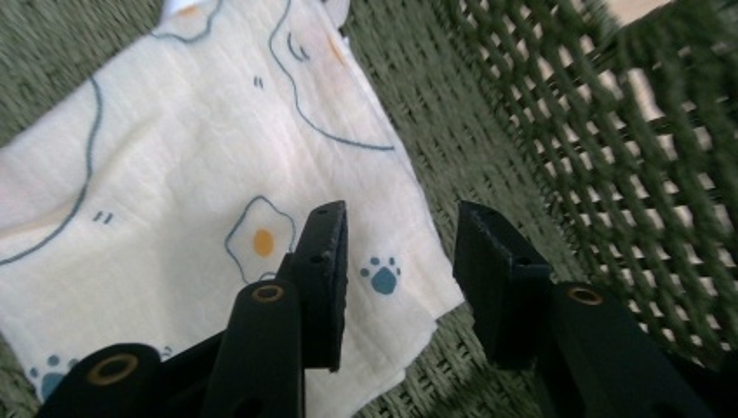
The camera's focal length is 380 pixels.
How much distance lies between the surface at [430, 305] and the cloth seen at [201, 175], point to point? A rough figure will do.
0.11 metres.
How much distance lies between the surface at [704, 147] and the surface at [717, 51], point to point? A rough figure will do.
0.03 metres.
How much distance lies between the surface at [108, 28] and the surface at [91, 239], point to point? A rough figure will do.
0.08 metres.
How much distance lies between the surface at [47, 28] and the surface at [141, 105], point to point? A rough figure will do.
0.05 metres.
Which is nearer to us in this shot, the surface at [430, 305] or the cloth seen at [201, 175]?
The cloth seen at [201, 175].
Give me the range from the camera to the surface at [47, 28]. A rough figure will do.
0.14 metres.
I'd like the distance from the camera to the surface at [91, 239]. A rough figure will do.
0.13 metres.
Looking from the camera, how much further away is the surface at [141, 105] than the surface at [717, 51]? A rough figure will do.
0.04 metres.
